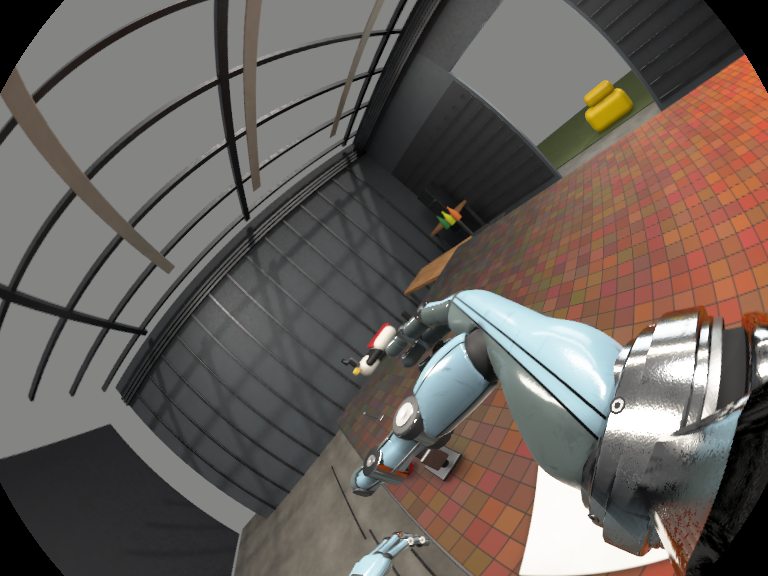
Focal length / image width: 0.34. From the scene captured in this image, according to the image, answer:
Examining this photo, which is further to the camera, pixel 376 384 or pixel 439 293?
pixel 439 293

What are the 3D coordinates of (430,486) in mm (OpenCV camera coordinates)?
(188, 803, 824)

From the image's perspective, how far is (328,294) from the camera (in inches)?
202.44

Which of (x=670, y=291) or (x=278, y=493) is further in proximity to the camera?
(x=278, y=493)

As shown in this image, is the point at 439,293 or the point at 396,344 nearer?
the point at 396,344

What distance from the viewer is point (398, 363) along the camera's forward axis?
2.17m

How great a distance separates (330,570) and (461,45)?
750.7 centimetres

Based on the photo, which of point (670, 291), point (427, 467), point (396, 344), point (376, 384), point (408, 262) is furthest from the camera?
point (408, 262)

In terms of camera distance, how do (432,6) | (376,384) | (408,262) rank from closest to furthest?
(376,384) → (432,6) → (408,262)

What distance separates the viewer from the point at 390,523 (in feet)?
5.61

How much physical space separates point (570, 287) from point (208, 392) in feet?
17.93

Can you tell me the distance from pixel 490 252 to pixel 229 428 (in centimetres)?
518.9

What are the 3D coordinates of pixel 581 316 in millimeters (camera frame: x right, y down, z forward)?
(782, 113, 816)

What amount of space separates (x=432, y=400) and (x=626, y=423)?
0.262ft

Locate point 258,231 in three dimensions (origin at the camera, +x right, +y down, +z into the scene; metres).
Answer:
(-2.613, -1.177, 4.886)

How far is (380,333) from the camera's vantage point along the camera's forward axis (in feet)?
12.79

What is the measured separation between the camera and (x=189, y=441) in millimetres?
3425

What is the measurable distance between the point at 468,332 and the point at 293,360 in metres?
5.03

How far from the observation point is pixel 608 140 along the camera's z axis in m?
2.89

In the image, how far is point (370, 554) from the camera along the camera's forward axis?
0.906 feet

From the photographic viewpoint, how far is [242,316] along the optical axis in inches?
176.16

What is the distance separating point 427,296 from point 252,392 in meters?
3.74

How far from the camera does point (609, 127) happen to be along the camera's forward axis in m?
3.01
